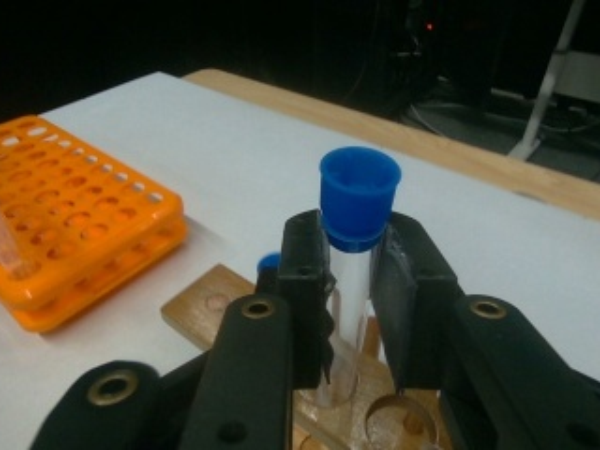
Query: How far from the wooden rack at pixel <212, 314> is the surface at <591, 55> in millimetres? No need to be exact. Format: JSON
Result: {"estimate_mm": 1659}
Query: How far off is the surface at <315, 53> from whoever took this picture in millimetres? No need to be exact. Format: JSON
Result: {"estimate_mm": 1514}
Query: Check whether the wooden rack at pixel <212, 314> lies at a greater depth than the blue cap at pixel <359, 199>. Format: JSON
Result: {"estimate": true}
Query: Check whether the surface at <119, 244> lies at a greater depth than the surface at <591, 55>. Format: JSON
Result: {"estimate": false}
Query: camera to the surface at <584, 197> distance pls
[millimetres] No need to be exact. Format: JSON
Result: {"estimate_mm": 391}
